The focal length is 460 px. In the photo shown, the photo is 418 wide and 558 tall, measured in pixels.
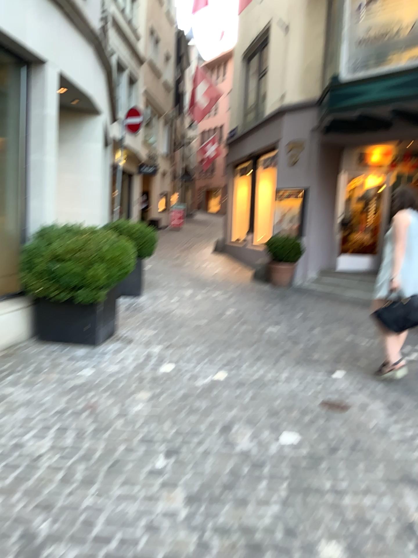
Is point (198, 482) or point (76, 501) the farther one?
point (198, 482)

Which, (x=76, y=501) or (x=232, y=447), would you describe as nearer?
(x=76, y=501)

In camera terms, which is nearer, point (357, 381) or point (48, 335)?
point (357, 381)

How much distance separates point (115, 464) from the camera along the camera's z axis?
8.06 feet

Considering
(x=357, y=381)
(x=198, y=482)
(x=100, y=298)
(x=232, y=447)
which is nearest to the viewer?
(x=198, y=482)

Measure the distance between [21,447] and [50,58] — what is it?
3714 millimetres

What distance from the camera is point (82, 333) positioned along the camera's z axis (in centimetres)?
434

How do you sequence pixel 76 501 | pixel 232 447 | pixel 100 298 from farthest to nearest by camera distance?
pixel 100 298 → pixel 232 447 → pixel 76 501

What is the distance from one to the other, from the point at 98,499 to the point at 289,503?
0.92 m

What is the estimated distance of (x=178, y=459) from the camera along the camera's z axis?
8.42ft

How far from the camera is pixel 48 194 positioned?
468 cm

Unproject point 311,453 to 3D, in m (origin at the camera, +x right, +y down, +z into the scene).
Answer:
(0.62, 1.08, 2.77)

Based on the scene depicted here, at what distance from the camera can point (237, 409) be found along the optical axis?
10.8 feet

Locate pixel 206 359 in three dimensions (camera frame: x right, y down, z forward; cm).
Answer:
(-1, 81, 432)

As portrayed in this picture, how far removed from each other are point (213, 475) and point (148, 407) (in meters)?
0.86

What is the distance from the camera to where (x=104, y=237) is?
452cm

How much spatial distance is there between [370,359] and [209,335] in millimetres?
1645

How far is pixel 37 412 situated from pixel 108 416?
1.53 feet

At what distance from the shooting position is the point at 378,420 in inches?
123

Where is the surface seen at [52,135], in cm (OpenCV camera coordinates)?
(-159, -140, 471)

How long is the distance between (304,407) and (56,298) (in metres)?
2.38

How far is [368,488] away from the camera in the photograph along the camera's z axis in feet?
7.91

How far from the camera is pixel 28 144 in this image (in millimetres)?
4371
